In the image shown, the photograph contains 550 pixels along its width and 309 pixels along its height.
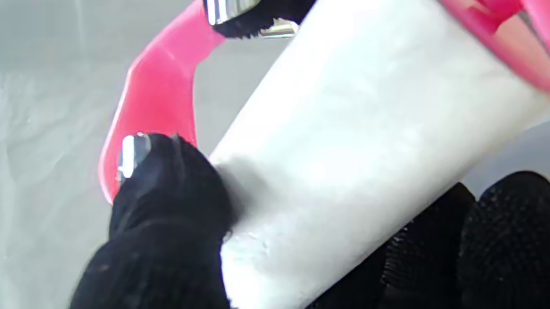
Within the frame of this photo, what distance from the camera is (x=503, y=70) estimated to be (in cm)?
7.1

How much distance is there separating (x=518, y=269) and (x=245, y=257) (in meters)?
0.060

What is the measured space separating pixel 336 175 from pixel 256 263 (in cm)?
3.4

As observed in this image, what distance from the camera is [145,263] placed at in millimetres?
74

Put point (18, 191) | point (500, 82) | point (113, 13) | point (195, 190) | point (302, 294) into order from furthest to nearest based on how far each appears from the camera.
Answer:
point (113, 13), point (18, 191), point (302, 294), point (195, 190), point (500, 82)

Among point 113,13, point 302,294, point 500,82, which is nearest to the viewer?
point 500,82

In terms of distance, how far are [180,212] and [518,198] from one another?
0.204ft

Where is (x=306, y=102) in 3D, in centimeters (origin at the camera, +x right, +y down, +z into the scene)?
(0.6, -0.9, 9.2)

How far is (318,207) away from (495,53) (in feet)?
0.149

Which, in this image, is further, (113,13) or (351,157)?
(113,13)

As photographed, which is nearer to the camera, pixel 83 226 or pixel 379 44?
pixel 379 44

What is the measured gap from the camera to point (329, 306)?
12.0 cm

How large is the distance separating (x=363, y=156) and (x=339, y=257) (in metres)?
0.029

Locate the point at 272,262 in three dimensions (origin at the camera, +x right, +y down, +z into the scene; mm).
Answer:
(0, 25, 113)

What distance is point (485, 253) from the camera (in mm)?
86

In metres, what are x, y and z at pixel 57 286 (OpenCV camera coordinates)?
(-0.298, 0.184, 0.699)

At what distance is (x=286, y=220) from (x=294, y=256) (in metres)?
0.011

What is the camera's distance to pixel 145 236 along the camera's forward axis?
79 millimetres

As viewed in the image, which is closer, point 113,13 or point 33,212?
point 33,212

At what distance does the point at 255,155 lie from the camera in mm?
103

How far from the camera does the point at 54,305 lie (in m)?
0.686

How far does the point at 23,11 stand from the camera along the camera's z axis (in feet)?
3.340

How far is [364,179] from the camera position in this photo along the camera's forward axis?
92 mm
